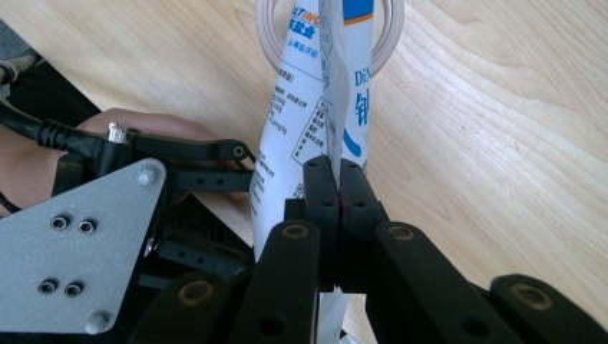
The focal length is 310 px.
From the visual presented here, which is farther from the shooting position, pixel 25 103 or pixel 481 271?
pixel 25 103

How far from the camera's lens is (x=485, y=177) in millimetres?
260

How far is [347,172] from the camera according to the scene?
105 mm

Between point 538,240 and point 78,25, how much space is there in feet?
1.411

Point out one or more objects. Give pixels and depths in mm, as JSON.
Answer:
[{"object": "pouch", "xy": [300, 108], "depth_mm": 134}]

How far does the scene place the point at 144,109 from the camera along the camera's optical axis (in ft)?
0.866

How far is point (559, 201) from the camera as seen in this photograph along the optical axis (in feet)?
0.850

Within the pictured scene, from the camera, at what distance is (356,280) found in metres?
0.085

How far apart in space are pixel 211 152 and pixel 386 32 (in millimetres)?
112

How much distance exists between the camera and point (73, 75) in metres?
0.264

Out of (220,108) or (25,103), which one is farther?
(25,103)

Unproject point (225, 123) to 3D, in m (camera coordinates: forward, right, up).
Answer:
(0.263, -0.065, 0.042)

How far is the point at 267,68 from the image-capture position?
0.258 metres

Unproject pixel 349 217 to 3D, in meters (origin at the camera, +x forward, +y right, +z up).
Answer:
(0.081, 0.012, -0.011)

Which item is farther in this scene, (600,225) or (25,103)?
(25,103)

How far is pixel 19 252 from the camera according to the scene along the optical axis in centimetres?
9.3

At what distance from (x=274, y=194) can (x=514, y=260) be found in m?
0.238

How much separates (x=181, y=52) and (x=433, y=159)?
23.0cm
